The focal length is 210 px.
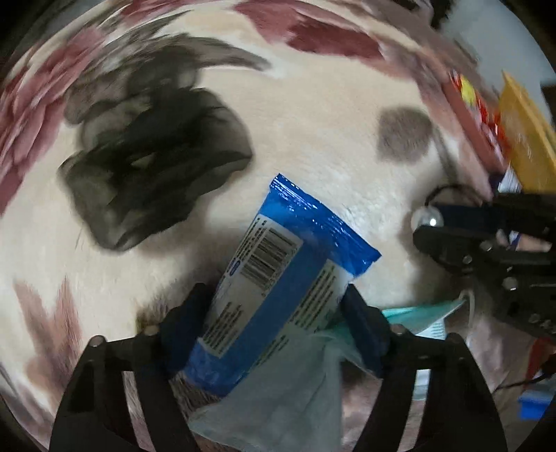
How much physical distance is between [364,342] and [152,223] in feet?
0.333

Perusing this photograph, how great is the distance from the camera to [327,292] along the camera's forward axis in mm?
101

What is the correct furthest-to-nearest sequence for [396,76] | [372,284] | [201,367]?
[396,76]
[372,284]
[201,367]

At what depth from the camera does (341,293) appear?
10.3 cm

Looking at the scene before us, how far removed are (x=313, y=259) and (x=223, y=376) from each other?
79mm

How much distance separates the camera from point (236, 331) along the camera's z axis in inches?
3.72

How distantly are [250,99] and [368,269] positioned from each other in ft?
0.456

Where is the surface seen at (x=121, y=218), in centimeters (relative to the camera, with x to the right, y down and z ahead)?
(-6.5, -0.6, 7.2)

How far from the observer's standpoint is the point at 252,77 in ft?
0.455

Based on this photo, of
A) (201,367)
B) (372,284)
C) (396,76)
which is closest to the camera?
(201,367)

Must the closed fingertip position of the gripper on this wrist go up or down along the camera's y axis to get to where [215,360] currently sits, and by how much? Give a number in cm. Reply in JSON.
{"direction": "down", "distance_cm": 3.1}

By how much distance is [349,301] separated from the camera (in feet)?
0.312

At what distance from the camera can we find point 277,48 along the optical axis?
157 mm

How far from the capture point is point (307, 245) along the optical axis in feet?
0.337

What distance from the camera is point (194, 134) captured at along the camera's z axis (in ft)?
0.302

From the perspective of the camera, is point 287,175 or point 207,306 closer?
point 207,306

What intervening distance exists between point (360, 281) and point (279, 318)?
0.184ft

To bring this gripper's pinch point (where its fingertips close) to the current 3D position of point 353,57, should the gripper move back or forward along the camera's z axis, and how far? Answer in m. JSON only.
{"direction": "forward", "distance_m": 0.022}

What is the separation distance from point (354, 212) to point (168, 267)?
11.5 centimetres

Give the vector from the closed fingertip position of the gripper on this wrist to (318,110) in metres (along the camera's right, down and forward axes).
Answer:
(0.029, -0.120, 0.000)

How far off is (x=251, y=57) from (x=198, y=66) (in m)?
0.051

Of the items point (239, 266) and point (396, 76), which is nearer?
point (239, 266)

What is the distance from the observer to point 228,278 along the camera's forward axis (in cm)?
10.1

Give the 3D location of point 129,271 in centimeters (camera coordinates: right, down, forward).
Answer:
(-9.2, 2.4, 10.8)

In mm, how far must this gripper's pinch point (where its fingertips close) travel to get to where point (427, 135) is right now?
168

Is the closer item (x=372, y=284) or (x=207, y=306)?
(x=207, y=306)

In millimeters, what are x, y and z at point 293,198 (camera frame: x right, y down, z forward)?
(8, -18, 110)
